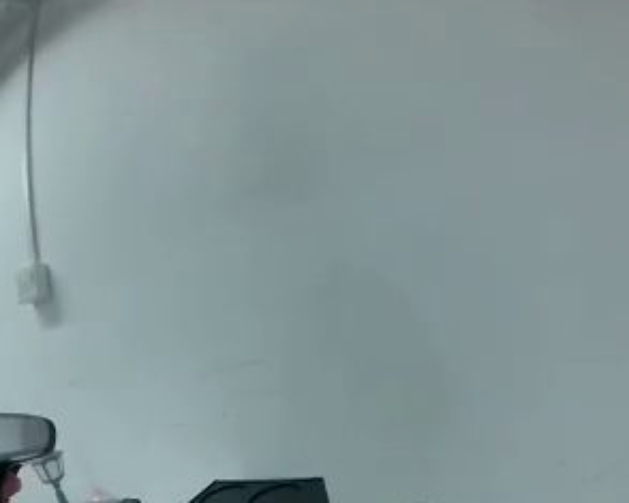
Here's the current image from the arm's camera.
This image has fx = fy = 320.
Where along the depth axis is the spot at pixel [22, 144], counting from the camera? No need to be exact.
Answer: 77cm
Where along the depth axis is the spot at pixel [129, 195], counting from the camera? No need to be exact.
Answer: 65cm
Where along the depth axis is the spot at pixel [458, 367], counting from the camera? No need to be exact.
Answer: 48cm
Where along the depth axis is the spot at pixel [559, 422], counting from the camera? No need to be exact.
Answer: 43cm
Where along the depth axis is the spot at pixel [43, 427], counting from the camera? No need to be exact.
Answer: 14cm
Where along the depth axis is the spot at pixel [343, 86], counting from the camera? No need to be exact.
Answer: 61cm
What's the distance from my viewpoint to the spot at pixel [236, 296]? No need to be exact.
Answer: 56cm
